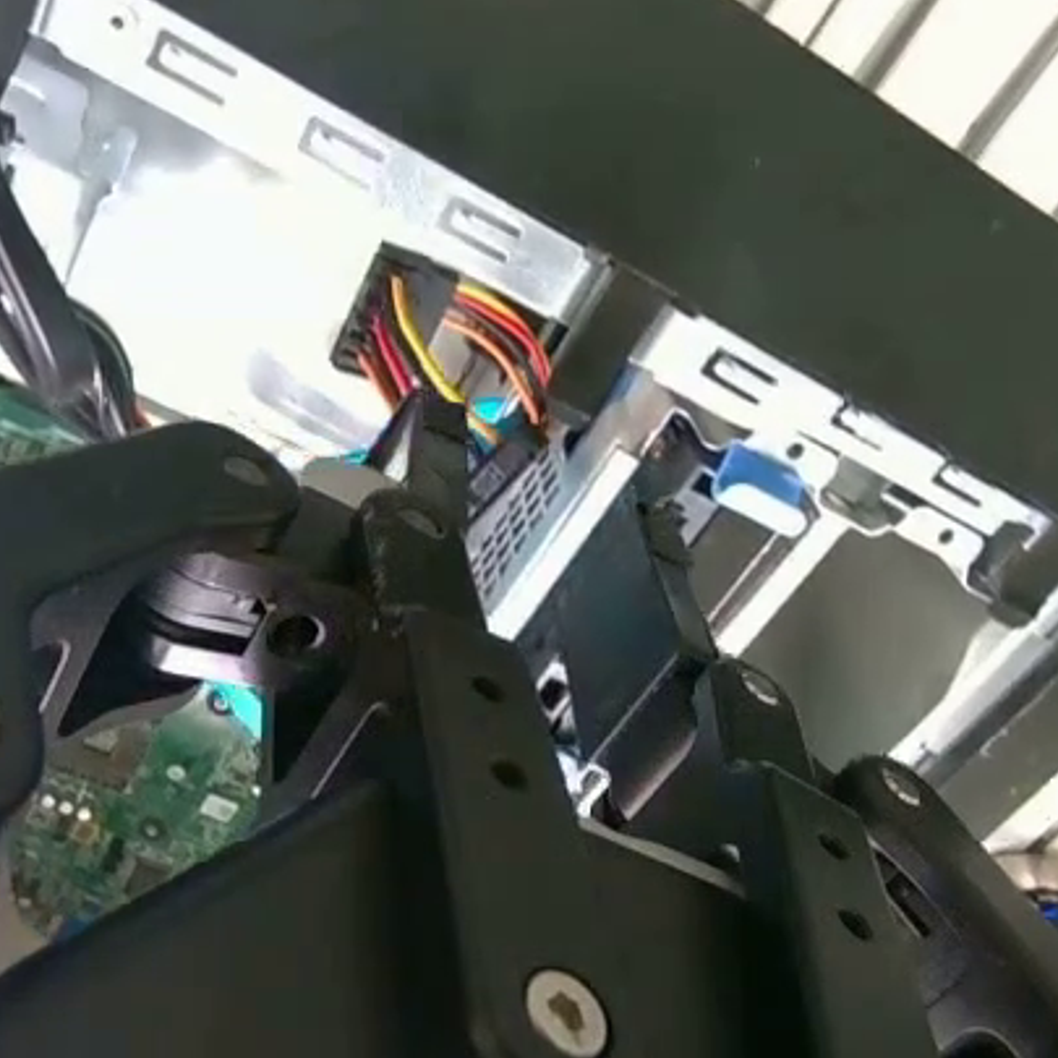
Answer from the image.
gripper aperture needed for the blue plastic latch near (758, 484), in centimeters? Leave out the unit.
1.1

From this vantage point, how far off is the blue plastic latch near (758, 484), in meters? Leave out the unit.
0.180

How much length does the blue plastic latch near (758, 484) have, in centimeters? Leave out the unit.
1.7

